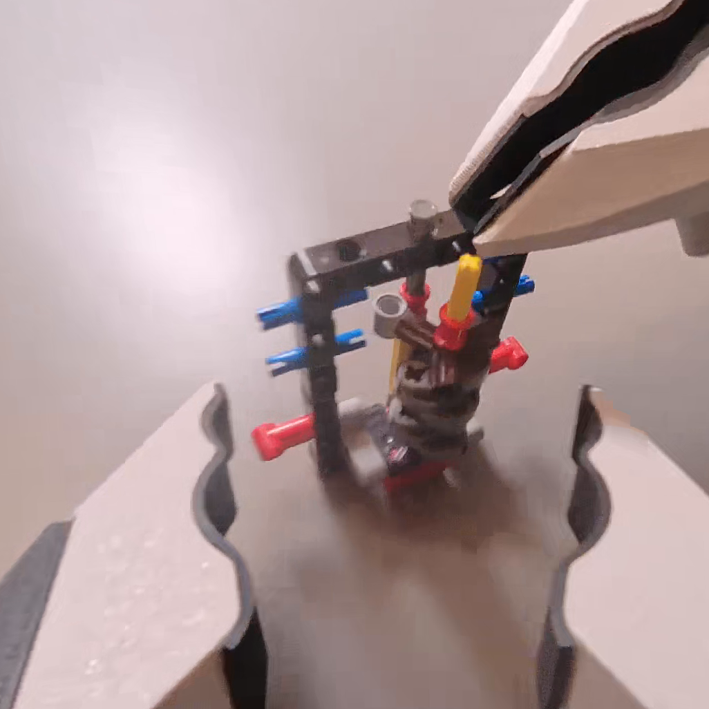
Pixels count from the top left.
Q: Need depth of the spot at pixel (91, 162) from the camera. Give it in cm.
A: 25.9 cm.
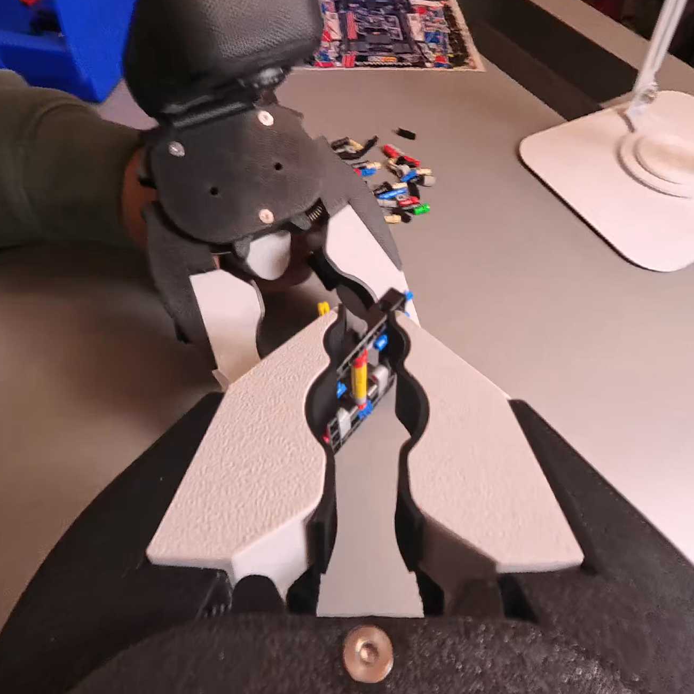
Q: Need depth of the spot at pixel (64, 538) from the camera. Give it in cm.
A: 7.0 cm.
